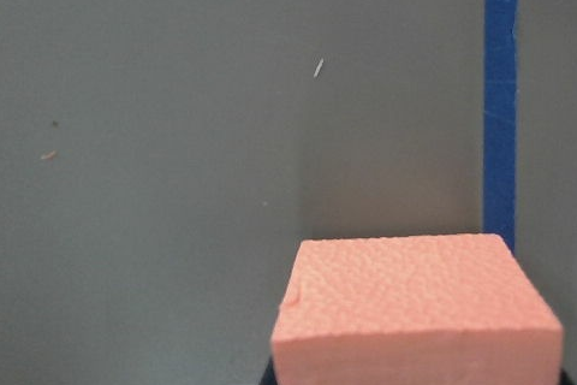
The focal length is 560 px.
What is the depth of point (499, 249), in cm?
16.4
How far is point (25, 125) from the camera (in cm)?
17.4
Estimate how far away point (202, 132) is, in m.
0.174
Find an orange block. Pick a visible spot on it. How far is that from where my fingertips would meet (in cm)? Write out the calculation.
Where the fingertips would meet: pixel (404, 350), depth ~ 16.0 cm
Orange block: pixel (423, 336), depth ~ 11.9 cm
Ahead = object depth - fingertip depth = 11.9 - 16.0 = -4.1 cm
Right of the fingertips ~ 0.1 cm
Down from the fingertips ~ -1.8 cm
Total distance = sqrt(ahead**2 + right**2 + down**2) = sqrt((-4.1)**2 + 0.1**2 + (-1.8)**2) = 4.5 cm
